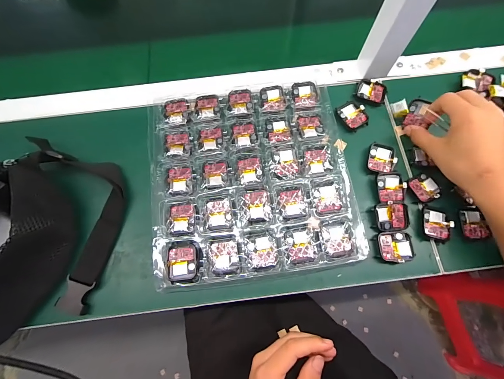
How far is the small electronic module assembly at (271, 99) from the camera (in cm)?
39.0
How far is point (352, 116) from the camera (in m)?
0.38
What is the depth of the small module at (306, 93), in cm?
39.1
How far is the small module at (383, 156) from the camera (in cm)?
36.6
